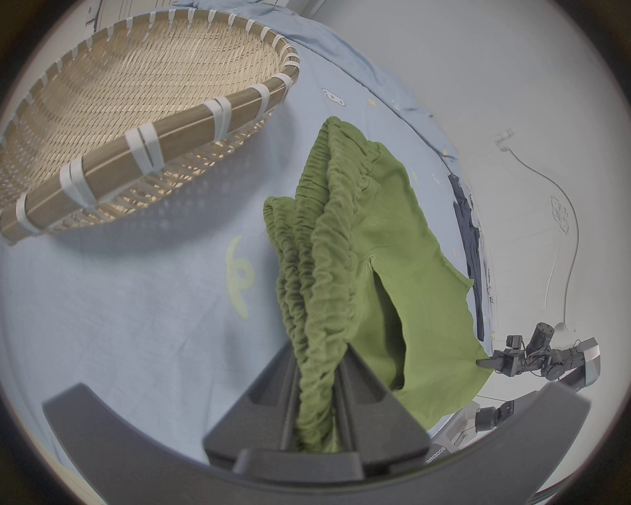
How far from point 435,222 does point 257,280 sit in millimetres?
394

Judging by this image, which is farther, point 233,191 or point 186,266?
point 233,191

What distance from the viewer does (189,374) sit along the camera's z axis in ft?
0.25

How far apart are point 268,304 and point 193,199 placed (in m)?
0.09

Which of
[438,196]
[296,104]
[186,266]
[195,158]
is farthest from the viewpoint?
[438,196]

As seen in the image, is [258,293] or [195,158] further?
[258,293]

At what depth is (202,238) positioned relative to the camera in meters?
0.10

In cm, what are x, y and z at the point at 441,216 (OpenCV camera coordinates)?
(33.1, -9.4, 37.8)

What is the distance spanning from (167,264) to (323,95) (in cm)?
33.2

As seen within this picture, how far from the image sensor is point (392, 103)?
0.42m

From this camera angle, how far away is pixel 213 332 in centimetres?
9.1

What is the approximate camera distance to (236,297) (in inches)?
4.08

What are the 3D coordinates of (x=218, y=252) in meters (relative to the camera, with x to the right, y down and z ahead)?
(-0.065, 0.000, 0.104)

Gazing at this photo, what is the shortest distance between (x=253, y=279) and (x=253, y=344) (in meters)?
0.04

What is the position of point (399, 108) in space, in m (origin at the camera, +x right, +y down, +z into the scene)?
(0.288, -0.493, 0.434)

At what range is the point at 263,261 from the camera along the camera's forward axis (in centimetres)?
11.9

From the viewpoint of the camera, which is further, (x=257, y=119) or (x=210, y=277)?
(x=210, y=277)

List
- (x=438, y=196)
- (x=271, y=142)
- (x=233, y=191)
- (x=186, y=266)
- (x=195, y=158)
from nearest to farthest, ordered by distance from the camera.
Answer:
(x=195, y=158), (x=186, y=266), (x=233, y=191), (x=271, y=142), (x=438, y=196)

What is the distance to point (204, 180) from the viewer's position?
10.7cm

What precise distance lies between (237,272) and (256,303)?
0.081ft

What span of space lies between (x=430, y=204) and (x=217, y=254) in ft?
1.40

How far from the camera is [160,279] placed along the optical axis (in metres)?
0.08

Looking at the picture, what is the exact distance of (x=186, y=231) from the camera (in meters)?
0.10
